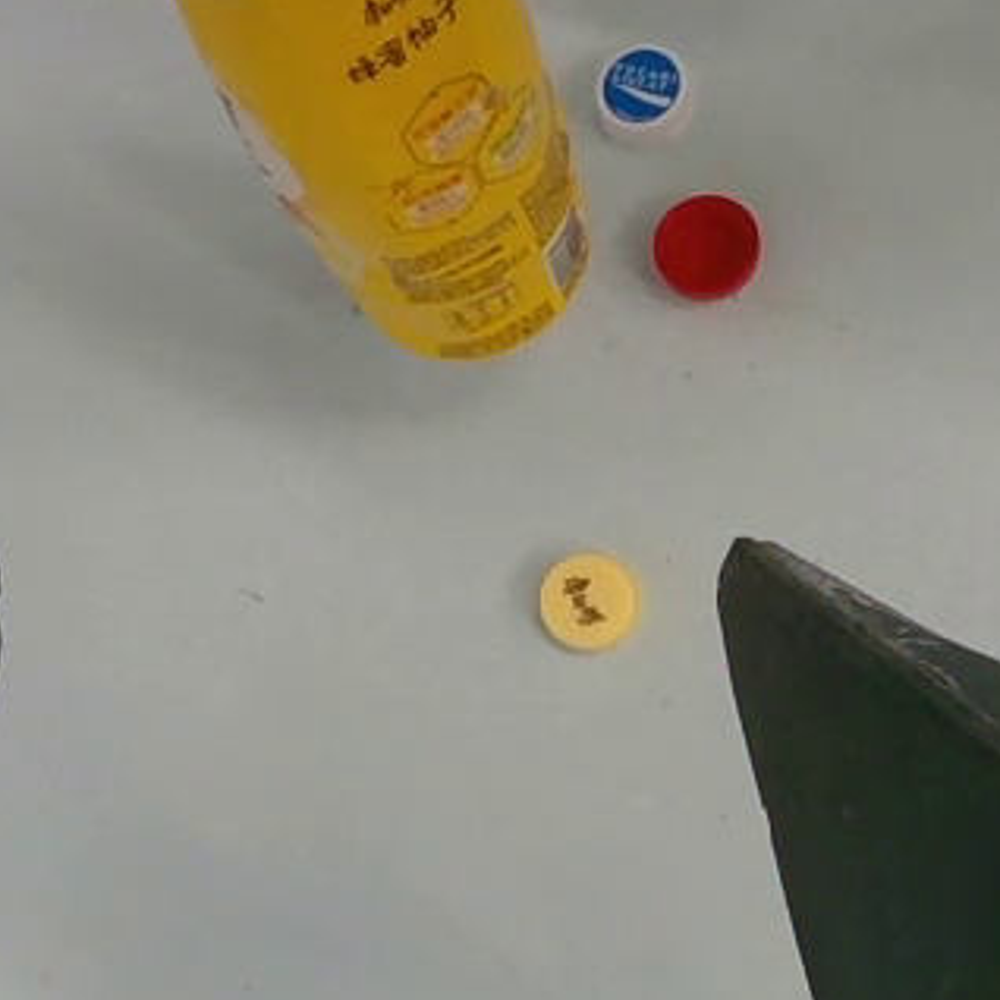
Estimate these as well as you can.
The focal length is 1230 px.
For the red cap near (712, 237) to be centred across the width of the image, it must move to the left.
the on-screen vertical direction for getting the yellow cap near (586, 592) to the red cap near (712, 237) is up
